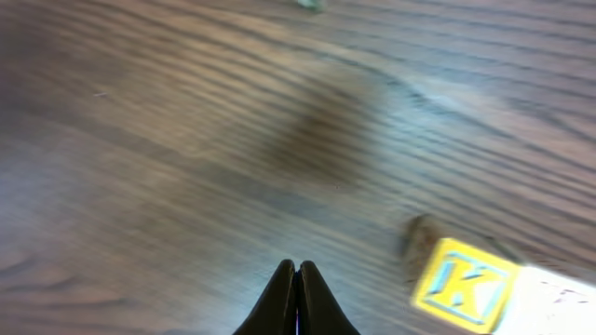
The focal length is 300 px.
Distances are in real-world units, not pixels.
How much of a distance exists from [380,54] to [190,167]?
107mm

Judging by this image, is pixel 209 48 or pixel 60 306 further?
pixel 60 306

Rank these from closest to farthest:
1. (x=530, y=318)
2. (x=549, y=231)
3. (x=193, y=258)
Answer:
(x=530, y=318), (x=549, y=231), (x=193, y=258)

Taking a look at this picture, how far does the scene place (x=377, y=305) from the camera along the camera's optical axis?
0.482ft

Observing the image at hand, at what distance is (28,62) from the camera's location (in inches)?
6.48

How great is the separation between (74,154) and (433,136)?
186 millimetres

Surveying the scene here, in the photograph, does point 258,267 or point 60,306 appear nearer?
point 258,267

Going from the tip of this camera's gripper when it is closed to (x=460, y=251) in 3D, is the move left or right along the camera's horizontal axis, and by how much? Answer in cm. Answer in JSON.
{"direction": "right", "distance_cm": 6.0}

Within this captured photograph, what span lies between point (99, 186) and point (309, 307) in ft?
0.499

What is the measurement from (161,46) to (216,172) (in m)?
0.069

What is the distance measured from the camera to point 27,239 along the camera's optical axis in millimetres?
176

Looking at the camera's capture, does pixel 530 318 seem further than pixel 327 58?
No

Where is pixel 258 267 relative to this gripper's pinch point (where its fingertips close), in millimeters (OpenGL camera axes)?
(-19, -17, -60)

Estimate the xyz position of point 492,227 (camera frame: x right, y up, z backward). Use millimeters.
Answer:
(88, -28, -135)

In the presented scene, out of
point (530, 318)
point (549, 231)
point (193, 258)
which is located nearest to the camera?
point (530, 318)

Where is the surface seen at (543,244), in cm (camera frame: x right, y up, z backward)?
(10.9, -3.4, -13.2)

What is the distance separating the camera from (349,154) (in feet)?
0.465

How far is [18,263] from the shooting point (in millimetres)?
179

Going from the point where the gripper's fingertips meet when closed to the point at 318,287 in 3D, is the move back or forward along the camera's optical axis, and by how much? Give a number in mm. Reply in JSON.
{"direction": "back", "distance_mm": 22}

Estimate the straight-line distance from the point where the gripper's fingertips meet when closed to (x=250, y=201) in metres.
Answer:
0.064

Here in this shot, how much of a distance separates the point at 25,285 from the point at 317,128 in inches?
7.78

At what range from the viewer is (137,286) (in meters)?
0.168

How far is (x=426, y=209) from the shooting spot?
0.138 meters

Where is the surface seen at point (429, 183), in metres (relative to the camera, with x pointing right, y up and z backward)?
(0.061, -0.008, -0.137)

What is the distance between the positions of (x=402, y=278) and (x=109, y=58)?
0.185 metres

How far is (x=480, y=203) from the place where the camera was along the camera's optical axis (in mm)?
134

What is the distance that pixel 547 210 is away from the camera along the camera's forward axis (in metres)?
0.130
